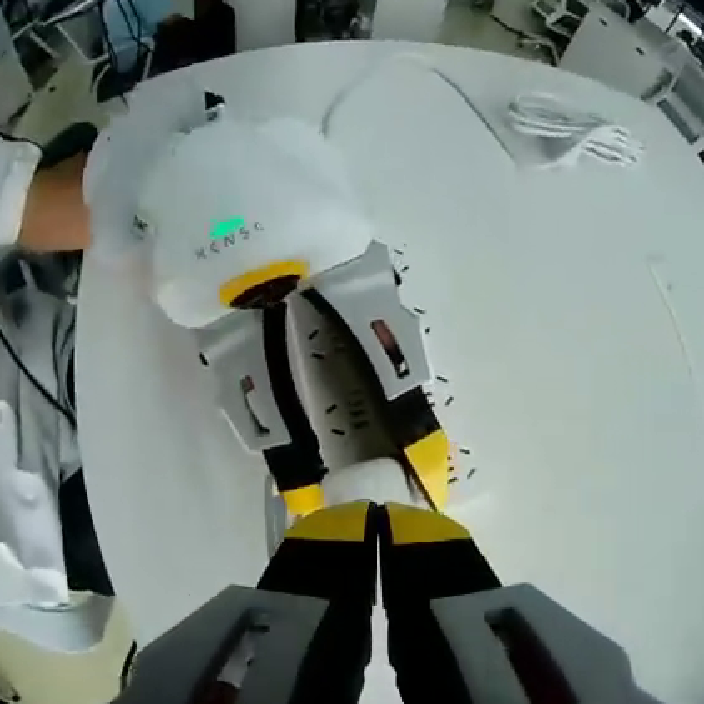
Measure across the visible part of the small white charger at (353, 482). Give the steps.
Real span ≈ 3.7 cm
Edge pixels: (322, 482), (407, 482)
Span in the image = 407 - 322 = 85 px
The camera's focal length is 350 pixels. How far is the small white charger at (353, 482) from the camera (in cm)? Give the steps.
Distance from the camera = focal length · real span / span in the image = 350 · 3.7 / 85 = 15.2 cm
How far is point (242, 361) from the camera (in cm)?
14.8
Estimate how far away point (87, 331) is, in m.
0.210
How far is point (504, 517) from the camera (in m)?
0.213
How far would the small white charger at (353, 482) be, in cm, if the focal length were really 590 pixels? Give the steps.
Distance from the camera = focal length · real span / span in the image = 590 · 3.7 / 85 = 25.7 cm
